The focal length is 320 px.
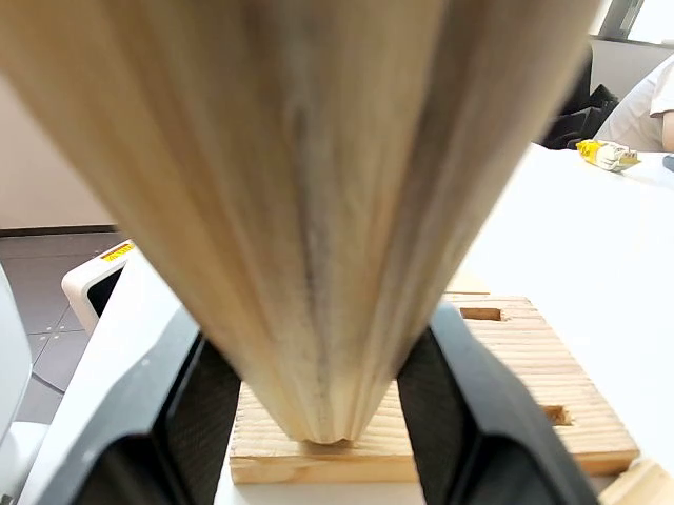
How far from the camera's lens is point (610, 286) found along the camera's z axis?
31.3 cm

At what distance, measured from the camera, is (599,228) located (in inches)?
15.84

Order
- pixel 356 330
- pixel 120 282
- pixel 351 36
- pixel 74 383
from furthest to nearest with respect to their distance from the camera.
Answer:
pixel 120 282 → pixel 74 383 → pixel 356 330 → pixel 351 36

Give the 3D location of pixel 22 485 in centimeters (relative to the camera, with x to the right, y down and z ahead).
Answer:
(-16.4, 11.4, 16.4)

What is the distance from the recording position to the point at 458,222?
0.151 feet

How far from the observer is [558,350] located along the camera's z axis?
0.193 m

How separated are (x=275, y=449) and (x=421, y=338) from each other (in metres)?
0.109

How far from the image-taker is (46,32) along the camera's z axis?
32 millimetres

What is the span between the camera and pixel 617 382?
22.7cm

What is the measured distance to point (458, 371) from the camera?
0.060 meters

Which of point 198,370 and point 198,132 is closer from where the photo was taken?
point 198,132

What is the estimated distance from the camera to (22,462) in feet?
0.551

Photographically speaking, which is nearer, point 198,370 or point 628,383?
point 198,370

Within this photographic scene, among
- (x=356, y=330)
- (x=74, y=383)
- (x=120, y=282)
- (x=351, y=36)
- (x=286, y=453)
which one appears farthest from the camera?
(x=120, y=282)

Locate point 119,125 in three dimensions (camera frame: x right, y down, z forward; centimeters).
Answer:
(-2.4, -1.7, 3.6)

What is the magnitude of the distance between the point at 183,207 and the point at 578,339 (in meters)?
0.315

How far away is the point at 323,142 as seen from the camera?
37 mm

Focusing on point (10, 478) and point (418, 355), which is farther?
point (10, 478)

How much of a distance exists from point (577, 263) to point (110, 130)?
16.54 inches

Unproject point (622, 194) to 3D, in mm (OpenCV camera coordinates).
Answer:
(456, -121, 497)

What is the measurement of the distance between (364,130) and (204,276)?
0.107ft

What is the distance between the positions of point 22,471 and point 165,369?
0.192 metres
